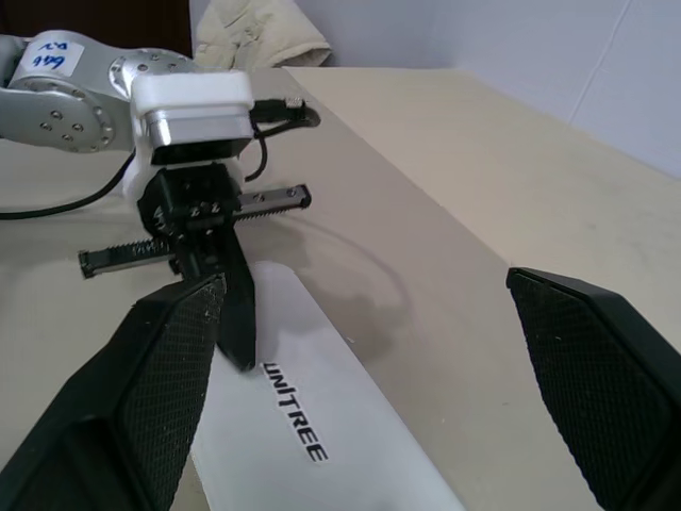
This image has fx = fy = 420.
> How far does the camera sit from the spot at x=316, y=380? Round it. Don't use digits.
Twenty-two centimetres.
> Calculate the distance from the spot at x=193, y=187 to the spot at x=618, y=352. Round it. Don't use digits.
Nineteen centimetres.
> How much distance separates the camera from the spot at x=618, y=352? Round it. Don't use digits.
Six centimetres.
